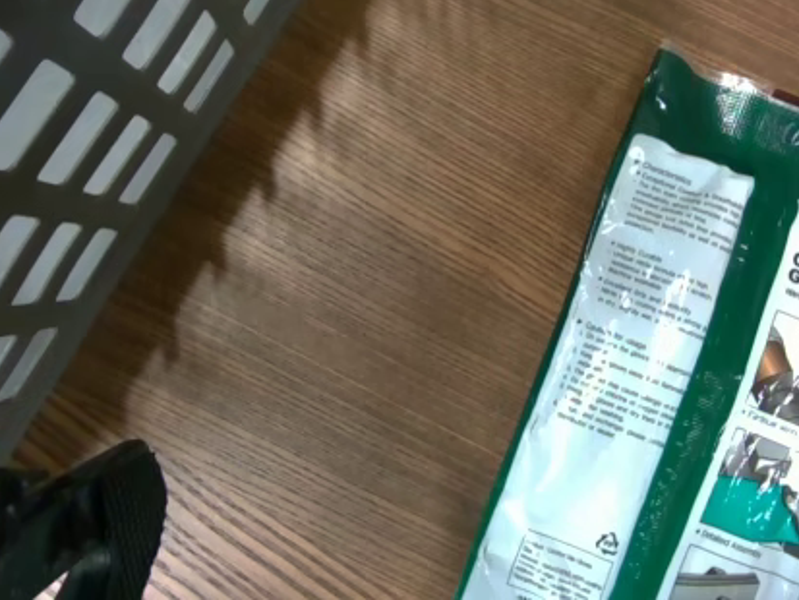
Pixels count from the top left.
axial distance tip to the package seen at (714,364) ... 124 mm
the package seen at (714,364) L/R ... Right
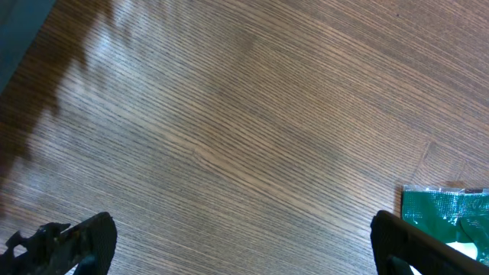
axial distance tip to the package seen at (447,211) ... 84 mm
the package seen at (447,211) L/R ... Right
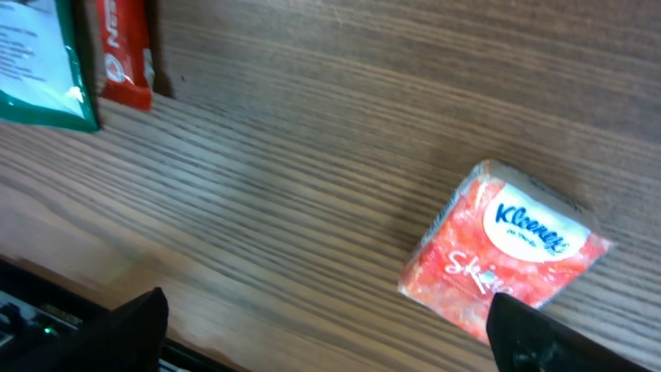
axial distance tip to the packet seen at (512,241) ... 41 mm
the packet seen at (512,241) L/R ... Right
